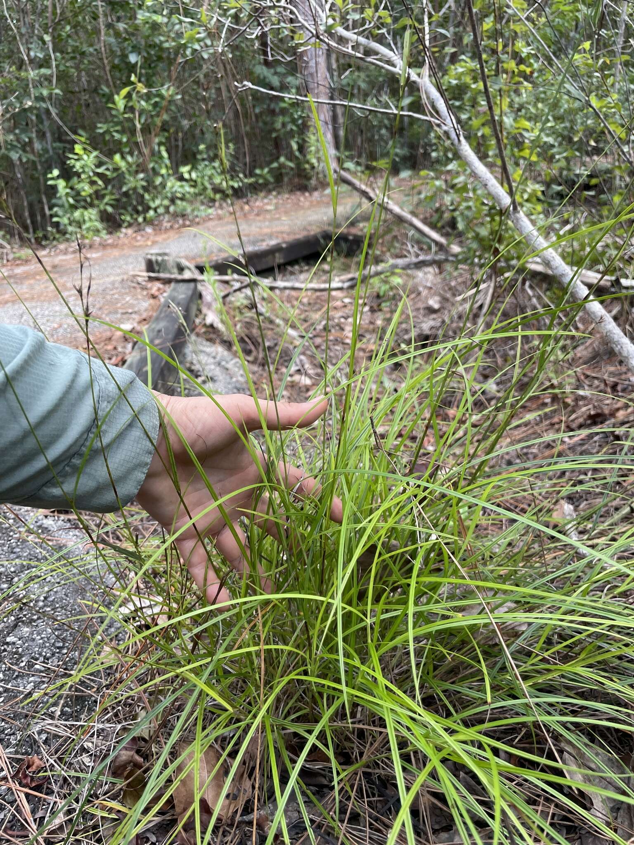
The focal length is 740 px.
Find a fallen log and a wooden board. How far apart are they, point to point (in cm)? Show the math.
Fallen log: at (337, 279), depth ≈ 311.6 cm
Wooden board: at (282, 253), depth ≈ 340.8 cm
Difference in the image plane ≈ 30.9 cm
Depth difference = 340.8 - 311.6 = 29.2 cm
Total distance = √(difference in the image plane² + depth difference²) = √(30.9² + 29.2²) = 42.5 cm
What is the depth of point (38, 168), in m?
4.899
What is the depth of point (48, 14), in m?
4.329
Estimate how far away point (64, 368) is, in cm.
96.7
